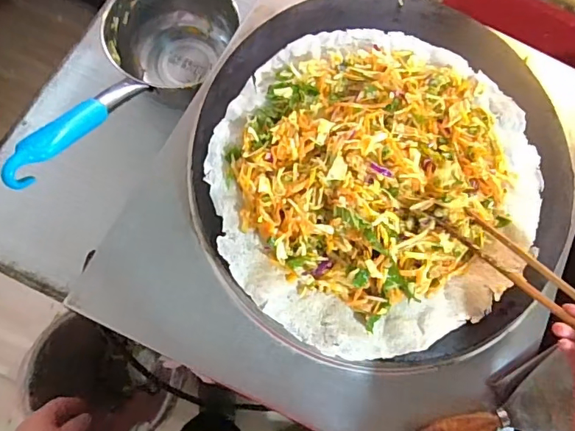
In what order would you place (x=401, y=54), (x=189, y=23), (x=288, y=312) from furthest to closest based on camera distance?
(x=189, y=23) → (x=401, y=54) → (x=288, y=312)

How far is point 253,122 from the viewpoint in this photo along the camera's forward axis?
0.455m

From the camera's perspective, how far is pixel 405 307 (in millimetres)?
438

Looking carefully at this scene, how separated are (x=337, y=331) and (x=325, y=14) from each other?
1.082ft

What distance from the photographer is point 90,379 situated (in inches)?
40.39

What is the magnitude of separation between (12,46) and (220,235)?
1431 mm

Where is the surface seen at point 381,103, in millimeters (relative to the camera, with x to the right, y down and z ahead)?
(97, -115, 457)

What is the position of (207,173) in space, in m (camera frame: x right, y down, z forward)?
(-0.075, -0.042, 0.450)

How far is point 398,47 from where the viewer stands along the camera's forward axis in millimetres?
486

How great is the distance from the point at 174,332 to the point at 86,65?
389mm

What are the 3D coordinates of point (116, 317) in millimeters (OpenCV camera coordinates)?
(-159, 94, 461)

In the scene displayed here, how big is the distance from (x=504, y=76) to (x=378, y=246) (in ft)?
0.824

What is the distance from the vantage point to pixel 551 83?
0.527m

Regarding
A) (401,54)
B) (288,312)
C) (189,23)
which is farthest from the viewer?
(189,23)

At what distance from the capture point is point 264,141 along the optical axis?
0.447 metres

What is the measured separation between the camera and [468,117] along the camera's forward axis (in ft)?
1.505

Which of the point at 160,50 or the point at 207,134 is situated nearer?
the point at 207,134

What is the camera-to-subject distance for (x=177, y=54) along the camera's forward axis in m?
0.646

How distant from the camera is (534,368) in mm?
442

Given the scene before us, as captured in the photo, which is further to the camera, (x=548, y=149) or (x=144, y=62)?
(x=144, y=62)

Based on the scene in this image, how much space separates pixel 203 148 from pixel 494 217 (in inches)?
11.56

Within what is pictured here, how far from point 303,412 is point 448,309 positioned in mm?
166
